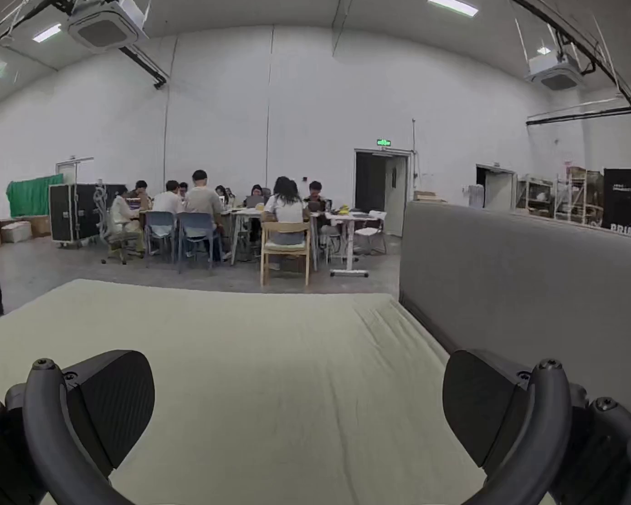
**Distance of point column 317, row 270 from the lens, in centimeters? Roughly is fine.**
361 cm

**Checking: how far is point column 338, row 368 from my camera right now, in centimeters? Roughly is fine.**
77 cm

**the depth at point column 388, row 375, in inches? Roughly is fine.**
29 in

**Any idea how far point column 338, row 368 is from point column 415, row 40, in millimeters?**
8099 mm

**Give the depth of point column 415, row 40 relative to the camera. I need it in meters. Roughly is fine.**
5.25 m

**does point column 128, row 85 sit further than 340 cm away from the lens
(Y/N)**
Y

